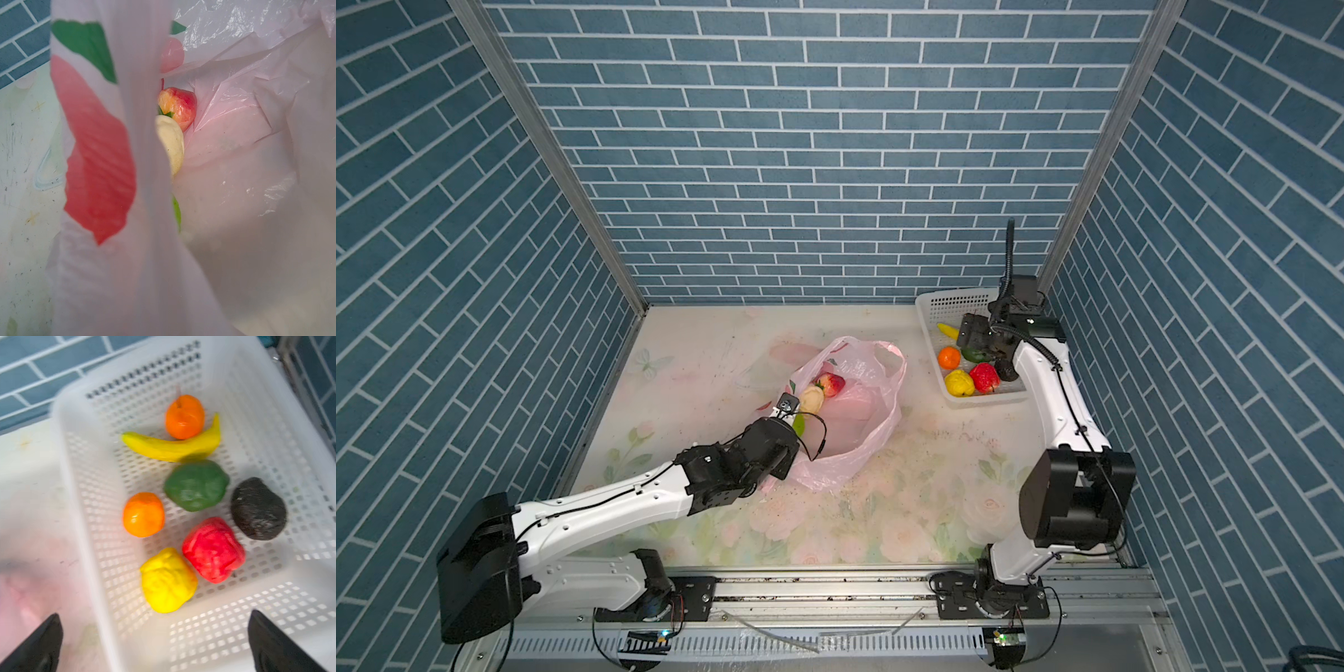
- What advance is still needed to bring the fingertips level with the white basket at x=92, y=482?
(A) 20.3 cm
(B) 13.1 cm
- (A) 20.3 cm
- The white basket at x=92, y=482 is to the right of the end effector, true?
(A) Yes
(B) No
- (B) No
